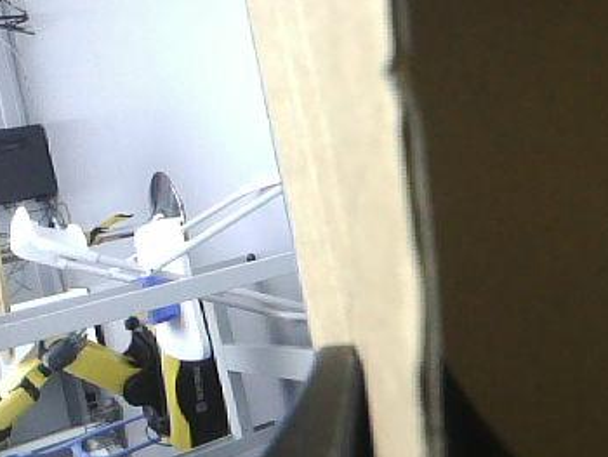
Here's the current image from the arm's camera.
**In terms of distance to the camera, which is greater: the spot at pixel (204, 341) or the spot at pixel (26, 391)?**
The spot at pixel (26, 391).

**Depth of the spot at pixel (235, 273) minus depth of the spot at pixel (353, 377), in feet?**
Approx. 5.6 ft.

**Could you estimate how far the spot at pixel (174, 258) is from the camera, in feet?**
Approx. 7.1 ft.

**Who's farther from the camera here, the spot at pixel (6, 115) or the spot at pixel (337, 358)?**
The spot at pixel (6, 115).

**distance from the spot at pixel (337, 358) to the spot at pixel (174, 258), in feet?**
Approx. 6.8 ft.

